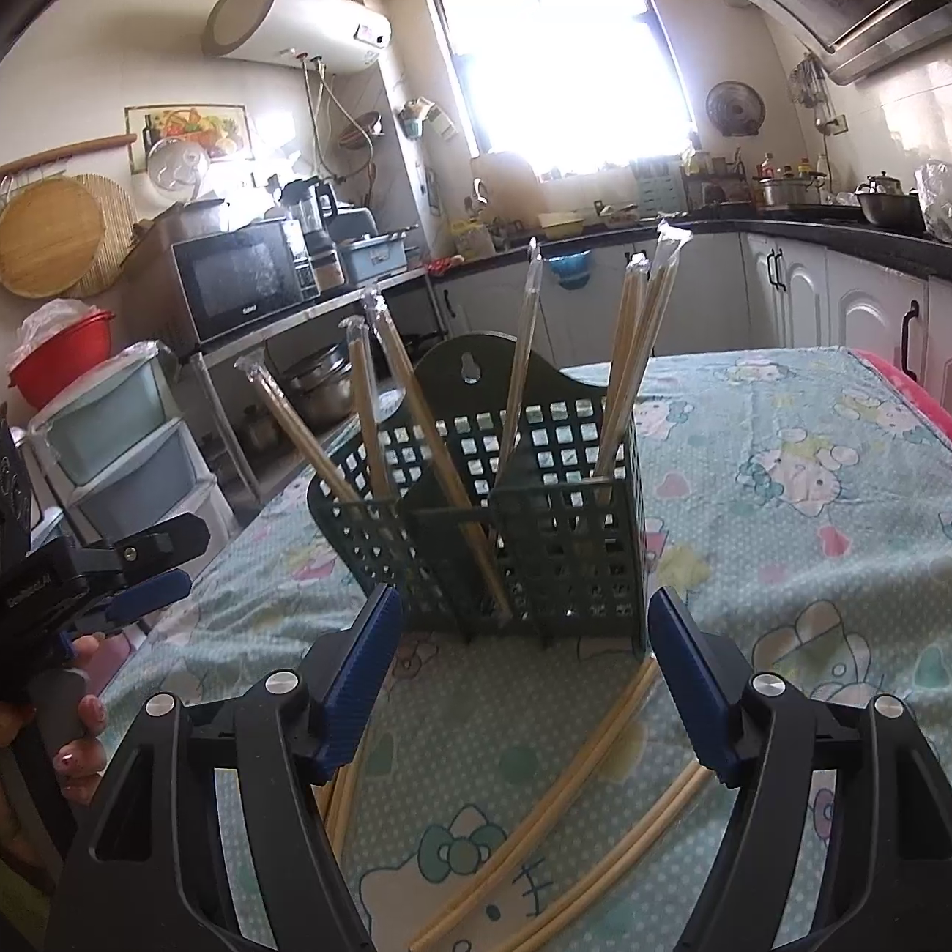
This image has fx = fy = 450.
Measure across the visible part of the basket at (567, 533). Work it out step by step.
True size ≈ 17.7 cm
Edges: (470, 636), (500, 335)
Apparent size = √((500 - 470)² + (636 - 335)²) = 302 px
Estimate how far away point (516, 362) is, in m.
0.205
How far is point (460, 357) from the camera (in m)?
0.246
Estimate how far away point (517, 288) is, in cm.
167.4
